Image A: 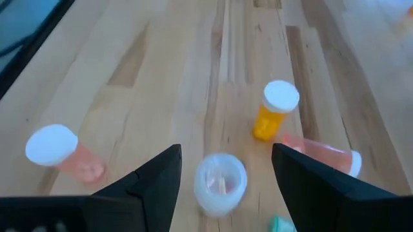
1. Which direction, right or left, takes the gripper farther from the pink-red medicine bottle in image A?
right
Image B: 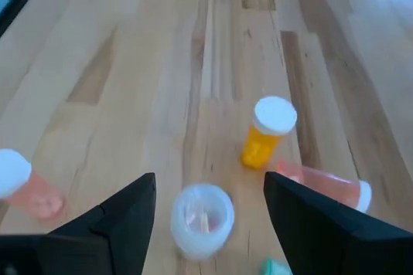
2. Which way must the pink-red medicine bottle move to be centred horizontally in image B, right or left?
right
